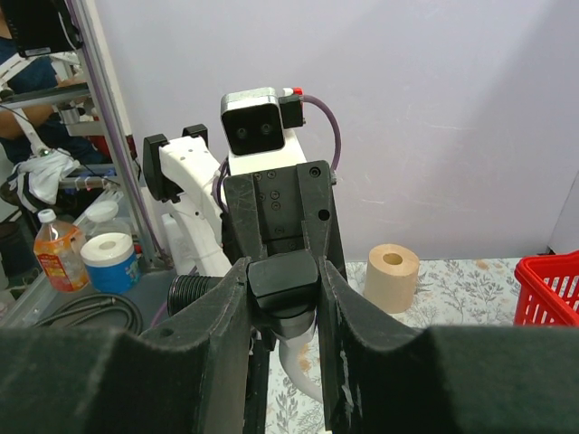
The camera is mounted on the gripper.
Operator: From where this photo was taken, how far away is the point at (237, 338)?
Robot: Roughly 8.8 centimeters.
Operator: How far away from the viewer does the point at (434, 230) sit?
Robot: 91.3 centimeters from the camera.
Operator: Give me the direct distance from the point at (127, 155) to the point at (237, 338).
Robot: Looks like 78.6 centimeters.
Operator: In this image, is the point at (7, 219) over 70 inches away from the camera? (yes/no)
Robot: yes
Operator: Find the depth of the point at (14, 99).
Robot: Estimated at 77.5 centimeters.
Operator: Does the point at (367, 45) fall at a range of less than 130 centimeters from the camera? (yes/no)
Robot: yes
